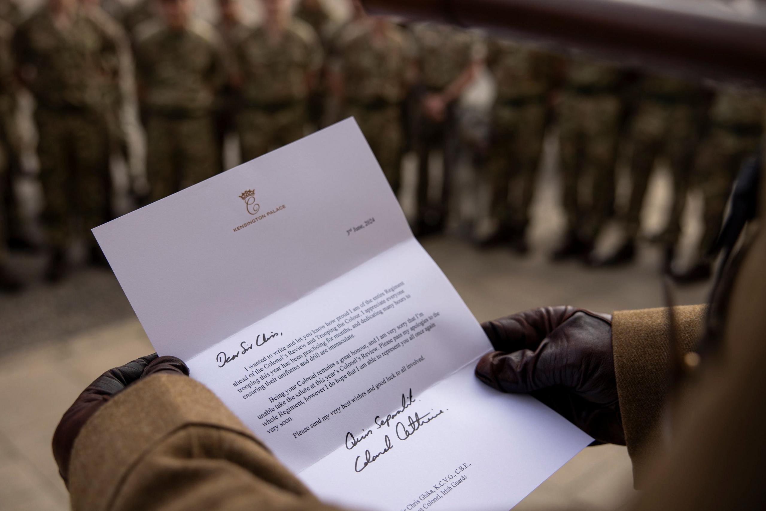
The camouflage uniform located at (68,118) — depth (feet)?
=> 15.5 ft.
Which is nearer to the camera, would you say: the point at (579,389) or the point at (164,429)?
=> The point at (164,429).
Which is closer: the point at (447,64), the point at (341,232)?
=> The point at (341,232).
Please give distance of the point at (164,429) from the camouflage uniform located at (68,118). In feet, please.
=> 11.6 ft.
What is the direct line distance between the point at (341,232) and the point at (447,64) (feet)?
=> 12.2 ft.
